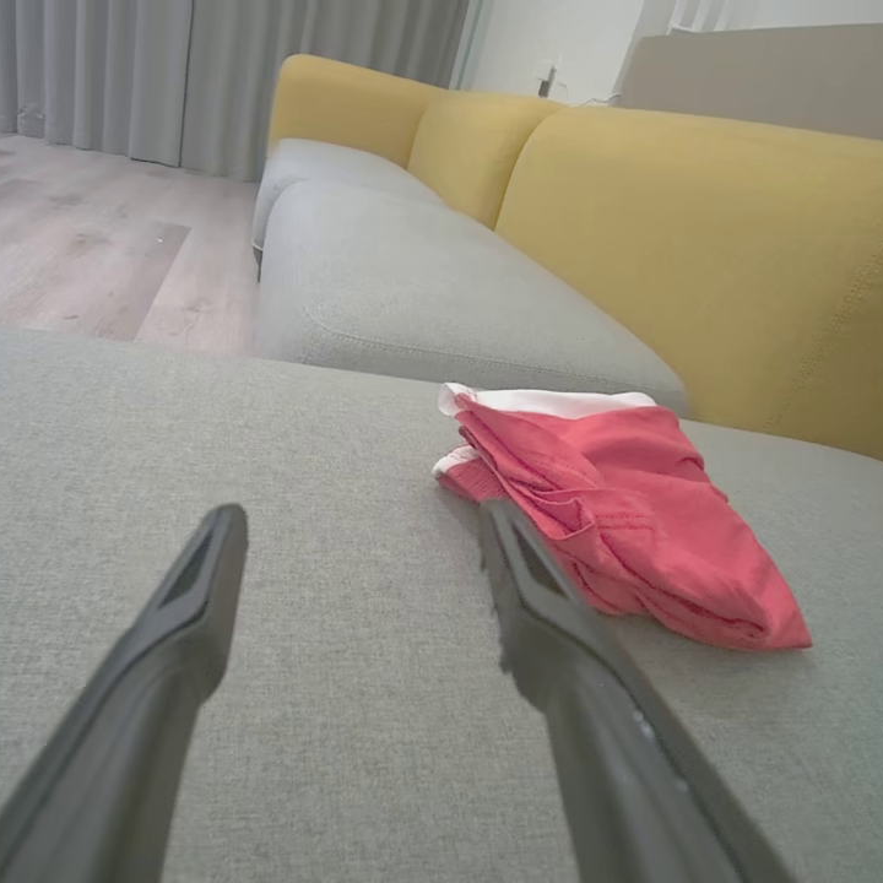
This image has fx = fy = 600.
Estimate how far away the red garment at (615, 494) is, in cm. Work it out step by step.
Real span ~ 19.8 cm
Endpoints: (486, 391), (804, 646)
Apparent span = sqrt((804 - 486)**2 + (646 - 391)**2) = 408 px
Distance from the camera = focal length * real span / apparent span = 600 * 19.8 / 408 = 29.1 cm
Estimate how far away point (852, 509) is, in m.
0.46
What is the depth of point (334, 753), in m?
0.20
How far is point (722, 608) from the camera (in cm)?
25.1
